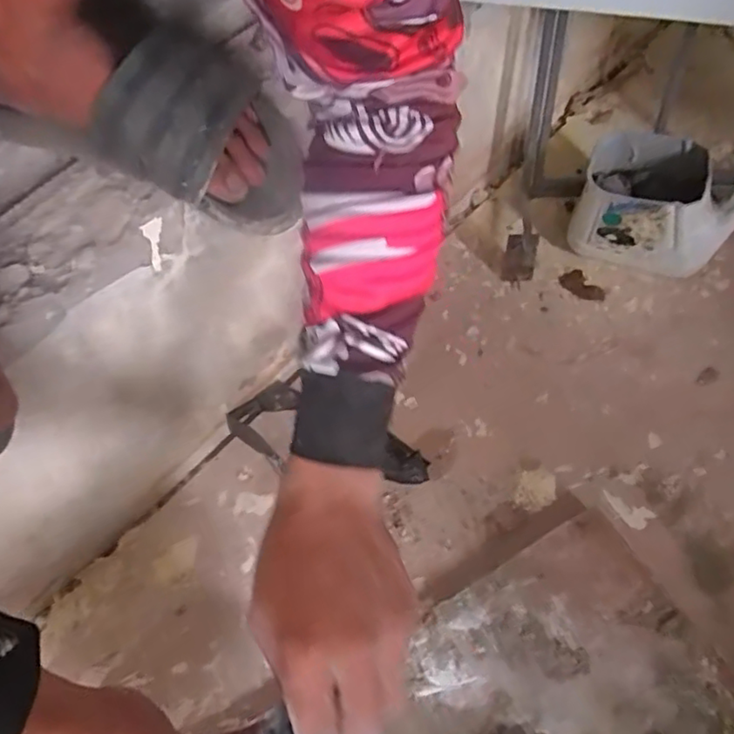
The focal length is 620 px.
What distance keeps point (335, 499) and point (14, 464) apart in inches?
11.16

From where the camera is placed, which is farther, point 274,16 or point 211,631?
point 211,631

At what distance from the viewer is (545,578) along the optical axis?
557 millimetres

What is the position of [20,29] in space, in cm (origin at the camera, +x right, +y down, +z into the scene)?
(-22.5, -22.0, 39.8)

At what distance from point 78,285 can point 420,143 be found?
27.0 centimetres

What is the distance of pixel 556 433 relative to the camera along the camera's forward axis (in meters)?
0.641

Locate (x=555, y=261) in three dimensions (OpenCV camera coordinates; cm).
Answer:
(22.8, -12.9, 74.3)

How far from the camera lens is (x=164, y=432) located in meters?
0.589

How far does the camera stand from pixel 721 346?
68.6 cm

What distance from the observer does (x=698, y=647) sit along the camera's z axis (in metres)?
0.526

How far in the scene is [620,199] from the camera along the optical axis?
0.641m

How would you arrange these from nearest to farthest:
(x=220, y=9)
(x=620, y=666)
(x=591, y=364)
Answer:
(x=620, y=666) < (x=220, y=9) < (x=591, y=364)

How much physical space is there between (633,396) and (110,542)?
1.837 ft

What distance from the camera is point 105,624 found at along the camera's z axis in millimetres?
578

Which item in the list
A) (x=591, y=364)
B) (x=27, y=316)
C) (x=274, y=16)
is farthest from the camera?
(x=591, y=364)

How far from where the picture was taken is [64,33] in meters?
0.400

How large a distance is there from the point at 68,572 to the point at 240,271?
0.333m

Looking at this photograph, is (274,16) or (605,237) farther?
(605,237)

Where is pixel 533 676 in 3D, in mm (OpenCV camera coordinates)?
(139, 259, 521)

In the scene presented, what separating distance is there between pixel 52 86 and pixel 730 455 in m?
0.682

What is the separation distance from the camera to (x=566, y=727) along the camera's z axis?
50.2 cm

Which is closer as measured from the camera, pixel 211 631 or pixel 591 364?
pixel 211 631

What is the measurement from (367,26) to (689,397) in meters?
0.546
